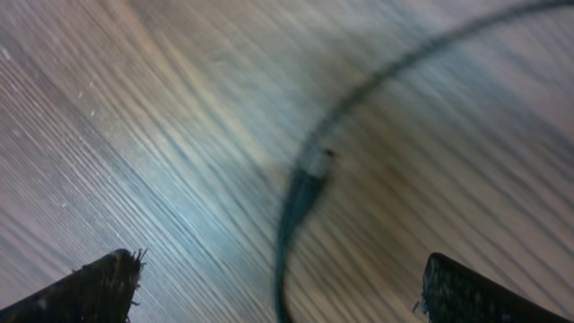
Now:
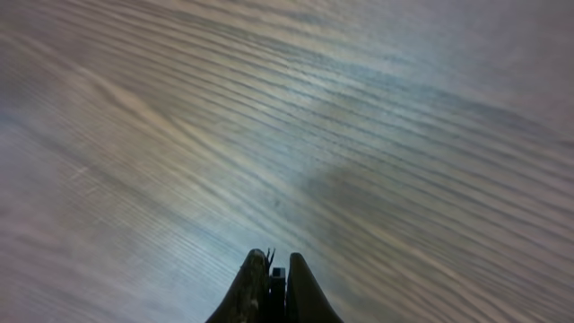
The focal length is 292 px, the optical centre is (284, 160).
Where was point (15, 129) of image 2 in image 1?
out of view
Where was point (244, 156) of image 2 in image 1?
[240, 123]
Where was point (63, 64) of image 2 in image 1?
out of view
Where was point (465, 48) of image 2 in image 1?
out of view
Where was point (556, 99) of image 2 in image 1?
out of view
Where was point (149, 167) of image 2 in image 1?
[105, 87]
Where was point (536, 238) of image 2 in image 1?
out of view
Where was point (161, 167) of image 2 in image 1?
[122, 94]
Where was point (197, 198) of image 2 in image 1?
[160, 154]
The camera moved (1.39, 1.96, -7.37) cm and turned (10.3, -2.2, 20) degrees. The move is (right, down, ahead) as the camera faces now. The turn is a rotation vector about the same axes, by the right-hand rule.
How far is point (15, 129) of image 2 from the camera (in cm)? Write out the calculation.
Match in image 1: out of view, so can't triangulate
Depth by eye ≈ 27.1 cm
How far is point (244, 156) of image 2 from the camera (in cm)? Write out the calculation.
Match in image 1: (240, 123)
Lens distortion: small
With the camera's turn undone = (240, 123) rotated by (-10.3, 2.2, -20) degrees = (250, 190)
Parallax in y = 190 - 156 = 34 px
Pixels from centre = 190 - 160 = 30 px
Depth = (focal length * move down - pixels from centre * move ahead) / parallax = (292 * 1.96 - 30 * (-7.37)) / 34 = (572.32 - (-221.1)) / 34 = 793.42 / 34 = 23.3 cm
